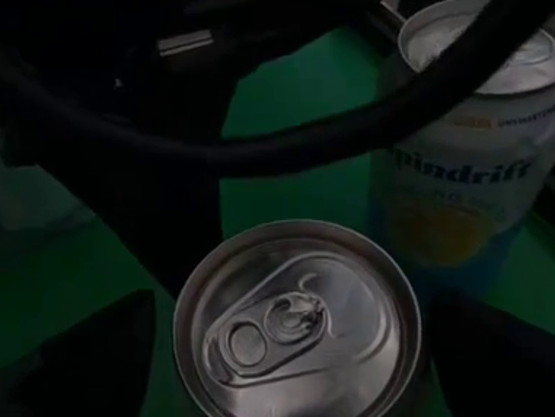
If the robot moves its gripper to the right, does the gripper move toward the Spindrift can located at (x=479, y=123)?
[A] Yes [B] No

[A]

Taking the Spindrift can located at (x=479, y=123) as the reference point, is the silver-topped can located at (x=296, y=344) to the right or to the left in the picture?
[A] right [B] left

[B]

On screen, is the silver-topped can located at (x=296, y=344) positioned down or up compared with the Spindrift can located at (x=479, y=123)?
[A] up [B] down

[B]

